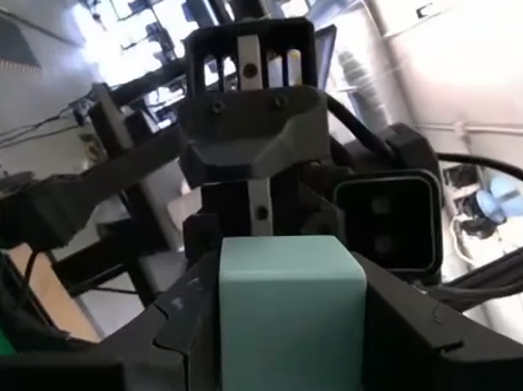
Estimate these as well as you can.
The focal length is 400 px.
(1) How big is the gap between the gripper tips and the blue block at [292, 277]? Roughly is fine. Don't use digits.
Solution: three centimetres
